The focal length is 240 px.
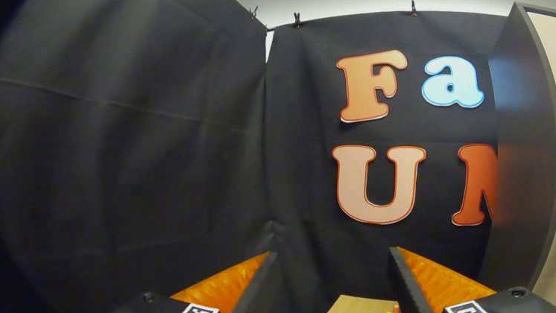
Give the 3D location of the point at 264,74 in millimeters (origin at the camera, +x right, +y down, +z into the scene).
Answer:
(-73, -421, 1031)

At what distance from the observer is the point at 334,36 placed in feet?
3.159

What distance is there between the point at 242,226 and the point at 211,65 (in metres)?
0.640

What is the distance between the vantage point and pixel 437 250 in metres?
0.634

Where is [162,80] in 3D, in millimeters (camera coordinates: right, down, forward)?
(-337, -229, 582)

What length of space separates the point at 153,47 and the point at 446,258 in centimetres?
120.3

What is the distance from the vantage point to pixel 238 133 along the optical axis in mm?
864

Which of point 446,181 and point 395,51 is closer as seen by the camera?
point 446,181

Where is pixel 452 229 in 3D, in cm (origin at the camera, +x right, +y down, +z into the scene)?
(56.9, 29.9, 61.0)

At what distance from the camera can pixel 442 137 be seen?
0.664 m

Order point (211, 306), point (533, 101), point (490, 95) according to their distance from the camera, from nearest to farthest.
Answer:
1. point (211, 306)
2. point (533, 101)
3. point (490, 95)

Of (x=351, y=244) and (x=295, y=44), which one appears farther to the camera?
(x=295, y=44)

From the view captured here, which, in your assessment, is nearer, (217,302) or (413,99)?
(217,302)

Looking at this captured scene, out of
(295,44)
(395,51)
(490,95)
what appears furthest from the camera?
(295,44)

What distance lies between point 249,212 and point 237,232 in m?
0.102

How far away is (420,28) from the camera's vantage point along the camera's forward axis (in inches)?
29.95

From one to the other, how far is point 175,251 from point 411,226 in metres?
0.761

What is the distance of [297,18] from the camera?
106.1 centimetres

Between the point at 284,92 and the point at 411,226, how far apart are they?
2.604 feet

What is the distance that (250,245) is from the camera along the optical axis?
32.37 inches

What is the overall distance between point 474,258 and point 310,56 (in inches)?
46.21

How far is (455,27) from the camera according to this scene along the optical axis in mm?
677

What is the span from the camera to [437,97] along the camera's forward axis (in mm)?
693
